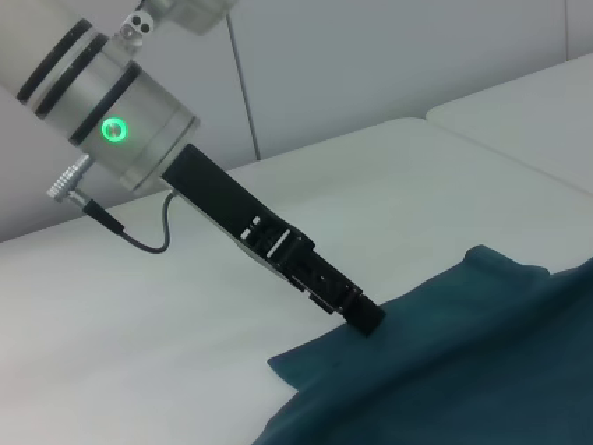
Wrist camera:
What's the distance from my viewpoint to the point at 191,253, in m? 0.709m.
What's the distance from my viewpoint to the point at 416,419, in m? 0.461m.
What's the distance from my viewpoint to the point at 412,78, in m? 0.927m.
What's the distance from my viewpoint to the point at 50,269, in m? 0.735m.
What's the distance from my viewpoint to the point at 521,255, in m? 0.599m.
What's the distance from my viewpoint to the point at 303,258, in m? 0.503m.
